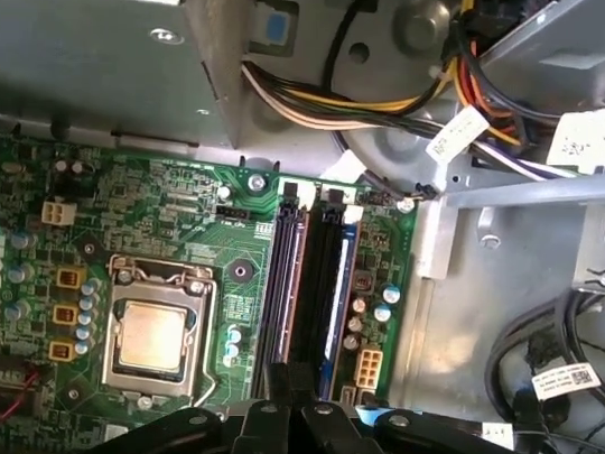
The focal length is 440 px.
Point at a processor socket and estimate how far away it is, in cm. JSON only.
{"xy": [164, 302], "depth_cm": 21.4}
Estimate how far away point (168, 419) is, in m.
0.110
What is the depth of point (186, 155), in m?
0.217
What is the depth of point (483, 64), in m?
0.166
